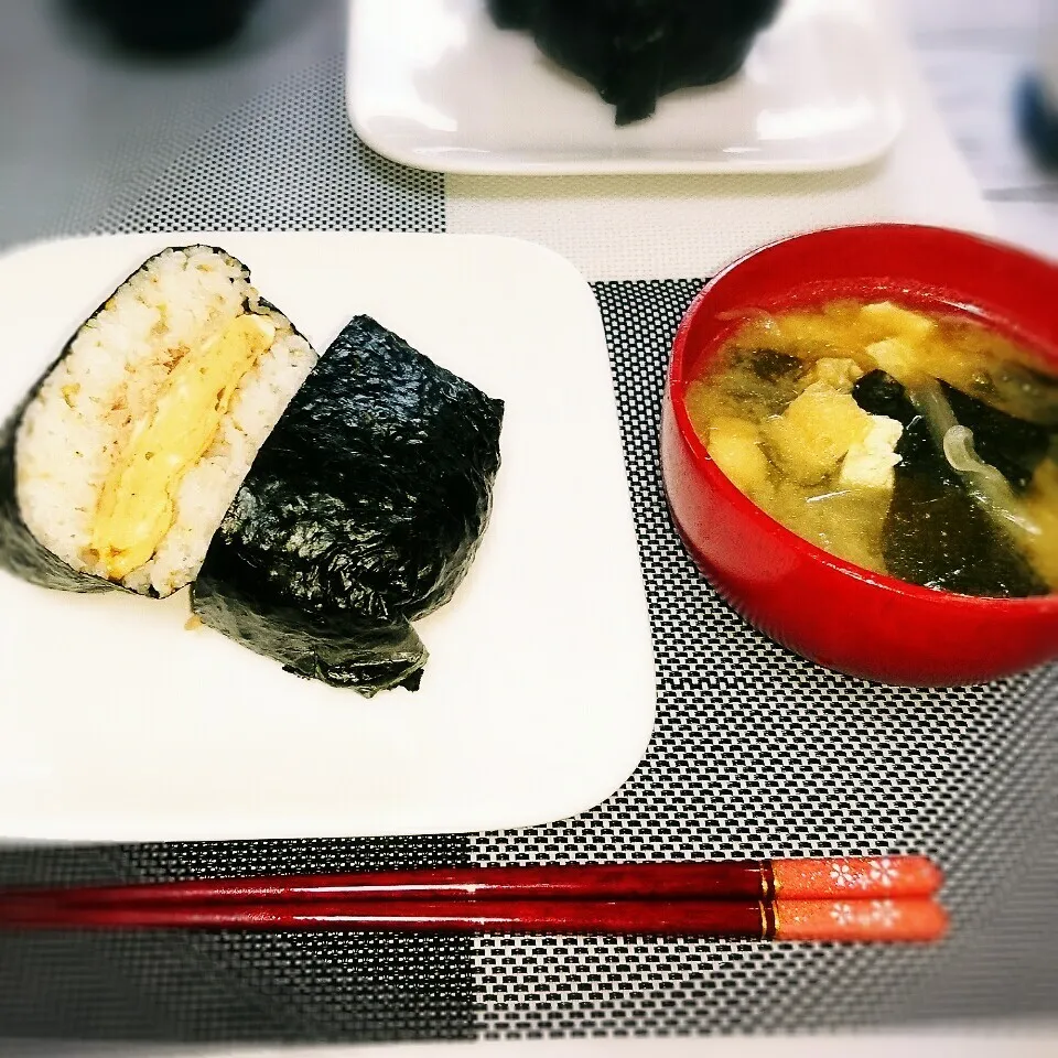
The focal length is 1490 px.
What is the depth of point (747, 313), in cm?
39.7
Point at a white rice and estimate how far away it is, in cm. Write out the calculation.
Position in the image: (131, 391)
Endpoints: (65, 560), (237, 262)
Size in the image = sqrt((237 - 65)^2 + (560 - 262)^2) = 344 px
Actual size ≈ 8.7 cm
Depth = focal length * actual size / size in the image = 1490 * 8.7 / 344 = 37.7 cm
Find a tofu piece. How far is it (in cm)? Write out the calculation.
Position in the image: (814, 432)
Endpoints: (777, 464), (854, 400)
Size in the image = sqrt((854 - 777)^2 + (464 - 400)^2) = 100 px
Actual size ≈ 2.5 cm
Depth = focal length * actual size / size in the image = 1490 * 2.5 / 100 = 37.2 cm
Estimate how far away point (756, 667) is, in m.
0.39
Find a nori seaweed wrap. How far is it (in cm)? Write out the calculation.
Position in the image: (357, 515)
Endpoints: (284, 667), (427, 359)
Size in the image = sqrt((427 - 284)^2 + (667 - 359)^2) = 340 px
Actual size ≈ 8.2 cm
Depth = focal length * actual size / size in the image = 1490 * 8.2 / 340 = 35.9 cm
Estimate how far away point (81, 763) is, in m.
0.34
